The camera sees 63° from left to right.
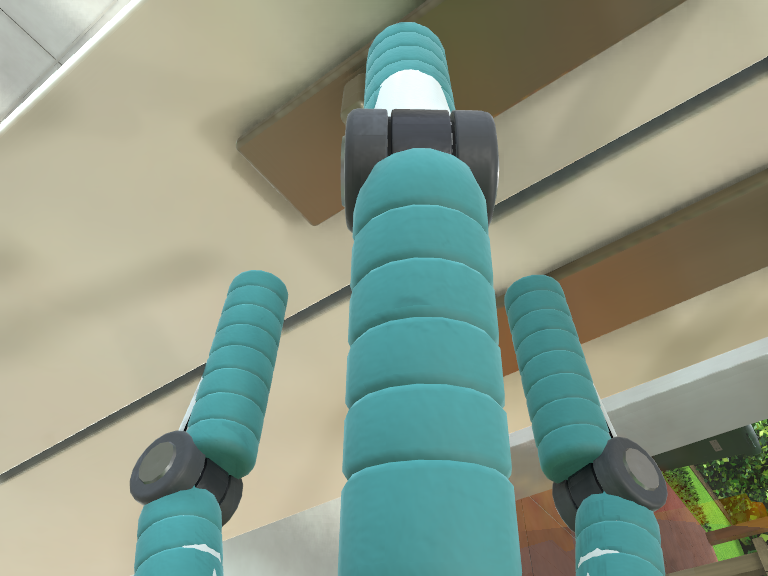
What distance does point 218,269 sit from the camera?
23.0 centimetres

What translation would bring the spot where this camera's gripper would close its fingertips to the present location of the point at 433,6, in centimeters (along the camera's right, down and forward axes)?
(0.9, -6.6, 3.1)

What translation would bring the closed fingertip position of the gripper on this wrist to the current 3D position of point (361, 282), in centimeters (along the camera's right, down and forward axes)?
(-0.5, 0.6, -7.3)

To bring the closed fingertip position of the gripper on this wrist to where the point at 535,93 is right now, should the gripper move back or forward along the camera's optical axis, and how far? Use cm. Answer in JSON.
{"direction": "forward", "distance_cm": 5.2}

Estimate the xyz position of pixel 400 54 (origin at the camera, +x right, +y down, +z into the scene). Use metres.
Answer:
(0.003, -0.036, 0.096)

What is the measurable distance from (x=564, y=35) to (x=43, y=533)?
383 millimetres

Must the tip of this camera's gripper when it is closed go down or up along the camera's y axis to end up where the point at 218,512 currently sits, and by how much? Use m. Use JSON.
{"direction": "down", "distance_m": 0.046}

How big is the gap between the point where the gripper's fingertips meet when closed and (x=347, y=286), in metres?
0.115

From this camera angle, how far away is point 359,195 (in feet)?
0.210

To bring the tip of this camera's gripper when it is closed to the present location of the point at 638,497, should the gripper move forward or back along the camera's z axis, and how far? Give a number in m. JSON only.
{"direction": "back", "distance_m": 0.024}

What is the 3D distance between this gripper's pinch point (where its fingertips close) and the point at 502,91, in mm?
73

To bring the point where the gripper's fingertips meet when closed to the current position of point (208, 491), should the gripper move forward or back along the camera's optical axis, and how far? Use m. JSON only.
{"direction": "back", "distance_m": 0.019}

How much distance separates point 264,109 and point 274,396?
0.451ft

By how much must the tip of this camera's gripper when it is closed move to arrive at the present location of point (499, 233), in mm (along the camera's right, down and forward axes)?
(37, -12, 86)

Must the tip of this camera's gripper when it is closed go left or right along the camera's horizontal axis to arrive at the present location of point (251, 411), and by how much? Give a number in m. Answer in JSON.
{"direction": "left", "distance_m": 0.028}

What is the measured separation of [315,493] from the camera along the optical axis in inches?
13.19

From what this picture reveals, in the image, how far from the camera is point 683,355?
0.846ft

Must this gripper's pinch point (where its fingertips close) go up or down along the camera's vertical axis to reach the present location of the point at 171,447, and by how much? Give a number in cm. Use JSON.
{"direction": "down", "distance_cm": 3.5}

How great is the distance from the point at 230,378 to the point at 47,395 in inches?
7.98

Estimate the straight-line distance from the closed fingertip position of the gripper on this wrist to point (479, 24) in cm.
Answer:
7.4
